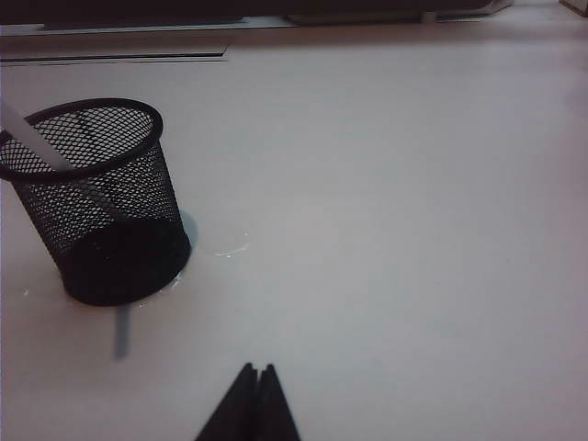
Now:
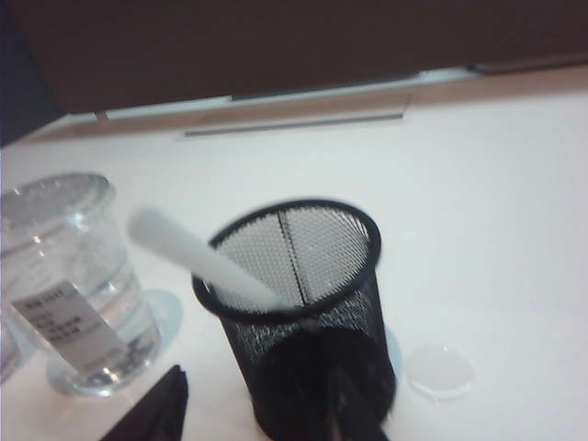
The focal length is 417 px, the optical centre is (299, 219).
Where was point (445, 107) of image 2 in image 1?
[260, 50]
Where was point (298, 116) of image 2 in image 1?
[120, 48]
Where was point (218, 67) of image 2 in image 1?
out of view
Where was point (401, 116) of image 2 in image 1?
[221, 54]
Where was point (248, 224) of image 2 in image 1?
[48, 121]
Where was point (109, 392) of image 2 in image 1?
out of view
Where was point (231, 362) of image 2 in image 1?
[44, 255]
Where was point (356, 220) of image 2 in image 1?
[146, 114]
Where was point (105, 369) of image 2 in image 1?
out of view
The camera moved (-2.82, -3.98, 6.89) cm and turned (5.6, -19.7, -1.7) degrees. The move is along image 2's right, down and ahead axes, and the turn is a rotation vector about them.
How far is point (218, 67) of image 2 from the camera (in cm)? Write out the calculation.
Same point in image 1: out of view, so can't triangulate
Depth ≈ 76.5 cm
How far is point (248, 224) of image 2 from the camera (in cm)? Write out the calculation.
Same point in image 1: (48, 121)
Lens distortion: small
With the camera's turn undone = (48, 121) rotated by (-5.6, 19.7, 1.7) degrees = (220, 169)
Shift in y = 169 - 224 = -55 px
Pixels from centre = 169 - 219 = -50 px
Depth = (focal length * move down - pixels from centre * move ahead) / shift = (417 * (-3.98) - (-50) * 6.89) / (-55) = (-1659.66 - (-344.5)) / (-55) = -1315.16 / (-55) = 23.9 cm
